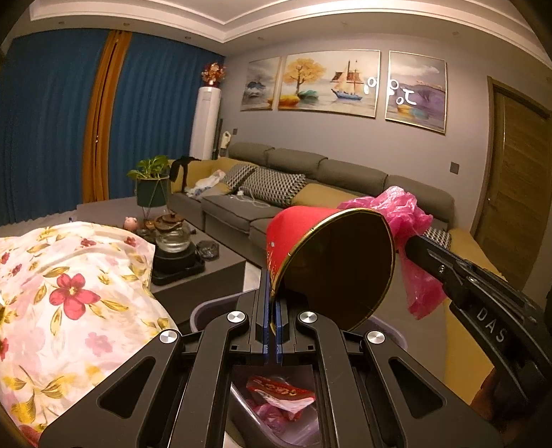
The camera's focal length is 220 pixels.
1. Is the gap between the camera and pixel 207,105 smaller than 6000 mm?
yep
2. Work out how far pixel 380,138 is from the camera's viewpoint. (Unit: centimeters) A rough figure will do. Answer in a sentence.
The distance between the lens and pixel 380,138 is 174 cm.
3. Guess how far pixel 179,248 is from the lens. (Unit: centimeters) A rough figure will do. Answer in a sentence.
Looking through the camera, pixel 179,248 is about 73 cm away.
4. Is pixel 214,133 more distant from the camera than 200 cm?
yep
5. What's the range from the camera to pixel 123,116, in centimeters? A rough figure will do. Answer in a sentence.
Pixel 123,116 is at a depth of 199 cm.
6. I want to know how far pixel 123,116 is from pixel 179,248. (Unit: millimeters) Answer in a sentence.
Pixel 123,116 and pixel 179,248 sit about 2485 mm from each other.
